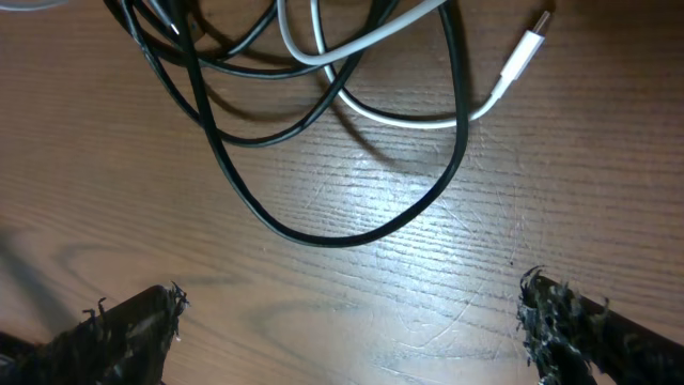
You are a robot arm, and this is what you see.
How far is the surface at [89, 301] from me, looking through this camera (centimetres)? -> Its depth is about 33.5 centimetres.
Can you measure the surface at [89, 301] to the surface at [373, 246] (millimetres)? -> approx 310 millimetres
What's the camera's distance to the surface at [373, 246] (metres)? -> The camera is 0.190 metres from the surface at [373, 246].
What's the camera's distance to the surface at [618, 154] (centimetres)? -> It's 13.2 centimetres away.
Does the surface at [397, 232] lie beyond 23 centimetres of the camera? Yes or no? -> No.
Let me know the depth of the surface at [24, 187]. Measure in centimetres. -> It's about 28.9 centimetres away.
